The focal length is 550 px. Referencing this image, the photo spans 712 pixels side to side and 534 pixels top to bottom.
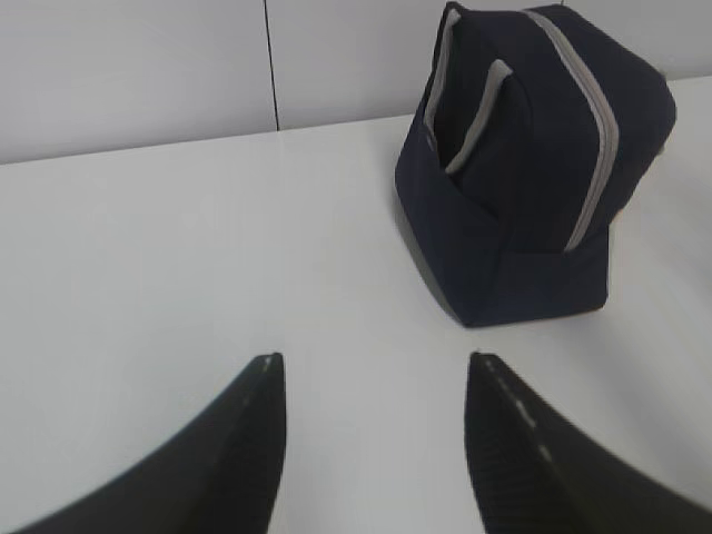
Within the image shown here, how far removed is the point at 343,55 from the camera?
0.634 metres

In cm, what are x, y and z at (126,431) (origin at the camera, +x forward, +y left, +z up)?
(37.7, 15.7, -12.4)

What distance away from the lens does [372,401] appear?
15.57 inches

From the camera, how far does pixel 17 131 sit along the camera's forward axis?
0.593m

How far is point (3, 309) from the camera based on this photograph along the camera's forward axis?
0.452 m

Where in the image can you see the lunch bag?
(523, 179)

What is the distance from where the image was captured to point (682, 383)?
40.5 cm

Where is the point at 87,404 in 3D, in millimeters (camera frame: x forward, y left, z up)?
(391, 190, -110)

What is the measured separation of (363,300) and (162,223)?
0.218 m

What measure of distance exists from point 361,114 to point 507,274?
364 mm

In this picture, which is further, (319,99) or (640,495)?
(319,99)

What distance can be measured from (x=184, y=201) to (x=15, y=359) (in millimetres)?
211

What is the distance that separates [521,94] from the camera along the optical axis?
336 millimetres

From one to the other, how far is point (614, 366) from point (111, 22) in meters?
0.549

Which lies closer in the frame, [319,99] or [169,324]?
[169,324]

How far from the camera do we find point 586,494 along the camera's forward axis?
6.9 centimetres

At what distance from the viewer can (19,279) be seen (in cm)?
47.6

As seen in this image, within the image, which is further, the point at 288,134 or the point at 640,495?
the point at 288,134
